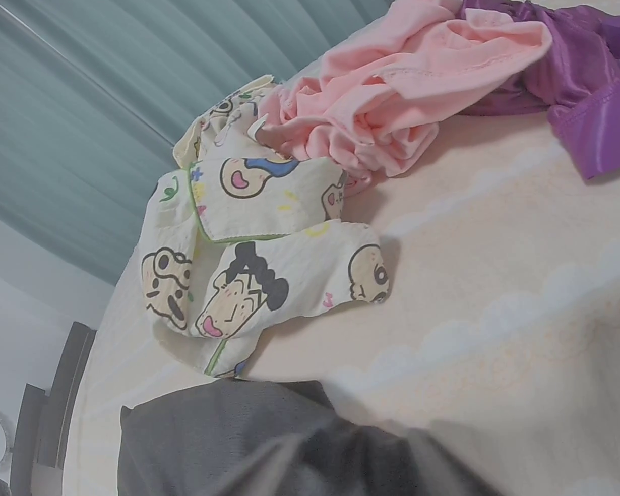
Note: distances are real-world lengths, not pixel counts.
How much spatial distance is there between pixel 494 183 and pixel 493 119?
6.9 centimetres

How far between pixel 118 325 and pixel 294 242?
27.27 inches

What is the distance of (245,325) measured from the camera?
5.35 inches

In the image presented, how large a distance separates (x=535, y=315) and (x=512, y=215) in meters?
0.054

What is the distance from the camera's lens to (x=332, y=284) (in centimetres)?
12.6

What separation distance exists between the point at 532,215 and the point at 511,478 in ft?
0.374

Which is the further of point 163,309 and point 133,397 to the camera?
point 133,397

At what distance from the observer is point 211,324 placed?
139mm

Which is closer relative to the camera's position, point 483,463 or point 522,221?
point 483,463

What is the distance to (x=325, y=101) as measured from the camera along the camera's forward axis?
16.8 centimetres

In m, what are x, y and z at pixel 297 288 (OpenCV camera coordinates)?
(-0.006, 0.019, 0.127)

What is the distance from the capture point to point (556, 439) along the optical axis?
0.154 ft

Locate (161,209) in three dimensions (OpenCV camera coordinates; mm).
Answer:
(-93, -26, 157)

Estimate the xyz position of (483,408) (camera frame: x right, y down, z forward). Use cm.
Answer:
(6.3, 5.6, 7.0)

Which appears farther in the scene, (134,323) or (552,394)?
(134,323)

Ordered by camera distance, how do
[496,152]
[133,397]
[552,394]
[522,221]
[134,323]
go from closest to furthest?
[552,394] < [522,221] < [496,152] < [133,397] < [134,323]

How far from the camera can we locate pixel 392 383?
10.0 centimetres

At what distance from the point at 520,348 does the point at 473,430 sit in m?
0.036

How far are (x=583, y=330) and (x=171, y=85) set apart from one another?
1.696m

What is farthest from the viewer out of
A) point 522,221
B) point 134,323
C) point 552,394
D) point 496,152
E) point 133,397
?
point 134,323

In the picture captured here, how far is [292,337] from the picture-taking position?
0.515 ft

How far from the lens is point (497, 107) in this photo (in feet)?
0.488

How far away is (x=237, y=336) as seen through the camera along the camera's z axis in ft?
0.462
